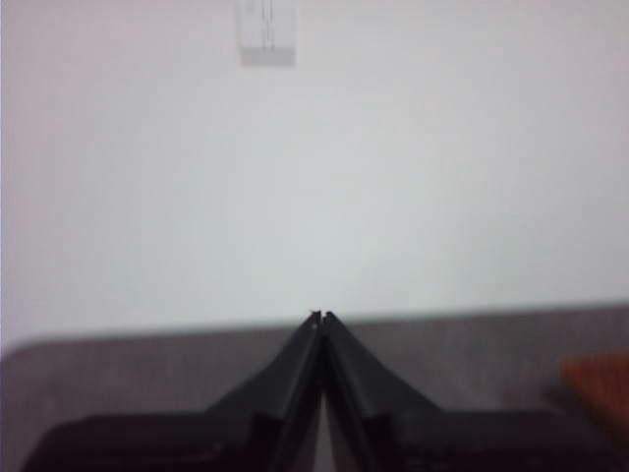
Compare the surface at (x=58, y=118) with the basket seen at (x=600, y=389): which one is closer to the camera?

The basket seen at (x=600, y=389).

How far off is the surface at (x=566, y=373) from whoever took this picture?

Around 0.573 m.

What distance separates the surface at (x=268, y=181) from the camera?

Around 0.804 m.

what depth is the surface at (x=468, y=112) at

Around 0.828 m.

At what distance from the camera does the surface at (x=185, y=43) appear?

Around 0.744 m.

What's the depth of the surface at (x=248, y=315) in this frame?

Around 0.840 m.

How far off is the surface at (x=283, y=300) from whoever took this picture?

Around 0.843 m.

